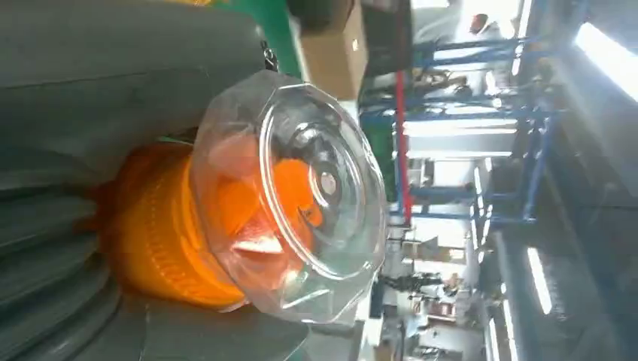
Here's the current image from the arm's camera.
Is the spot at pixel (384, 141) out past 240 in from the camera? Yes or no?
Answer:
no
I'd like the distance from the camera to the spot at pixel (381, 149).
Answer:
113.3 in
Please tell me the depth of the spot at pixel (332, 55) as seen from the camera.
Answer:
32.7 in
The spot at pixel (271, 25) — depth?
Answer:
27.1 in
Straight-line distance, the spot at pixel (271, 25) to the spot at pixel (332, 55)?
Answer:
7.7 in
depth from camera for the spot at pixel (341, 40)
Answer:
31.4 in
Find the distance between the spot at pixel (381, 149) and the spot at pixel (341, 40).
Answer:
84.1 in
